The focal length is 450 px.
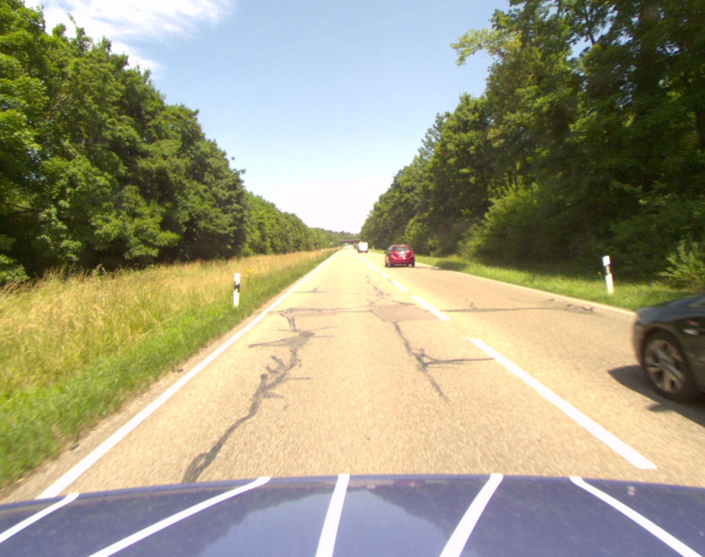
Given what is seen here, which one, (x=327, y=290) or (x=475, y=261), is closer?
(x=327, y=290)

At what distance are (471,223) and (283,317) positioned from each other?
1439 inches

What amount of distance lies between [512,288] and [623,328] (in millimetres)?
7383

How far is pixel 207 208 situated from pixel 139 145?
7951mm

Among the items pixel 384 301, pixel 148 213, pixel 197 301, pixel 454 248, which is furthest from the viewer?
pixel 454 248

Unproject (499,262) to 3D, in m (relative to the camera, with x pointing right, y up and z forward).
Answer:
(9.98, 1.14, 30.94)

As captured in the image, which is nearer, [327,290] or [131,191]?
[327,290]

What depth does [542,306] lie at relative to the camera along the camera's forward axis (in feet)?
40.6

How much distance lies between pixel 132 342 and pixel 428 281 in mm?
15879

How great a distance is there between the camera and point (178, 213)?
33.9 meters

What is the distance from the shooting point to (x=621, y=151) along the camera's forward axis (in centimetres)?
1734

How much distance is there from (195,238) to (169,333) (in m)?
39.7

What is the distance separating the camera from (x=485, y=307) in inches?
486

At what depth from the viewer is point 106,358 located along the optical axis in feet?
22.8

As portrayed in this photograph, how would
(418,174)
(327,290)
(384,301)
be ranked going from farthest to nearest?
(418,174)
(327,290)
(384,301)

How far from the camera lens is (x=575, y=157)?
66.0 feet

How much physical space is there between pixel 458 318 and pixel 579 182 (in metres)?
12.2

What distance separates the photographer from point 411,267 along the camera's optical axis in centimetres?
2760

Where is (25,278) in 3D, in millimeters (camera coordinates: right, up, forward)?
(-11517, 8, 15675)

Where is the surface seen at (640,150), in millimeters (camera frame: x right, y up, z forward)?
(10817, 4829, 16945)

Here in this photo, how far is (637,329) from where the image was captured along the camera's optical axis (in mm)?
8950

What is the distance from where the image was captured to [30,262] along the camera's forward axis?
24909 mm

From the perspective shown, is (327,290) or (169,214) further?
(169,214)
